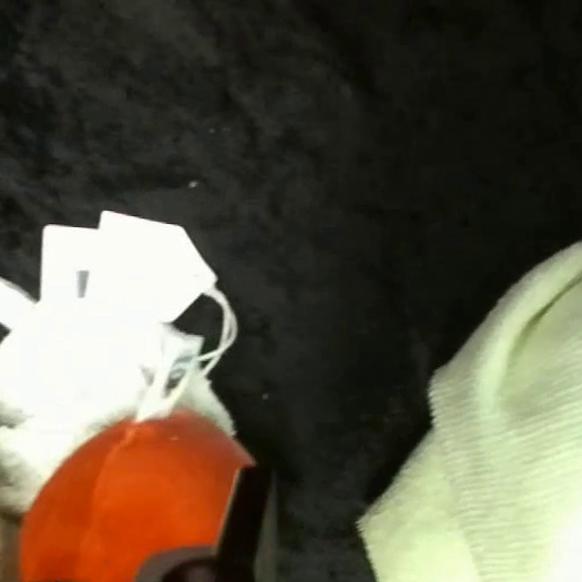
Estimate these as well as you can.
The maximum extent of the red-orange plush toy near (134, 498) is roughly 69 mm.
